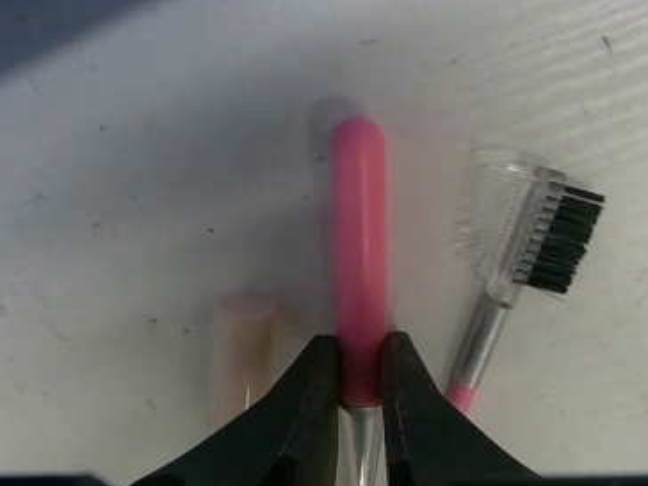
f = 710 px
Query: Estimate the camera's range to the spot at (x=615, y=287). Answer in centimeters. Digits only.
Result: 14.1
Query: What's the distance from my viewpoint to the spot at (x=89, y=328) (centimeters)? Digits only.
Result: 16.0
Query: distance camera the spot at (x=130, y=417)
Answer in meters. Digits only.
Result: 0.167
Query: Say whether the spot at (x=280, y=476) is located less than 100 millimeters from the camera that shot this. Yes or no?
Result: yes
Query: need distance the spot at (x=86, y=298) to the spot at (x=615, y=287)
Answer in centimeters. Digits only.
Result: 11.3
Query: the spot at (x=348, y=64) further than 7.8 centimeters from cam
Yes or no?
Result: yes
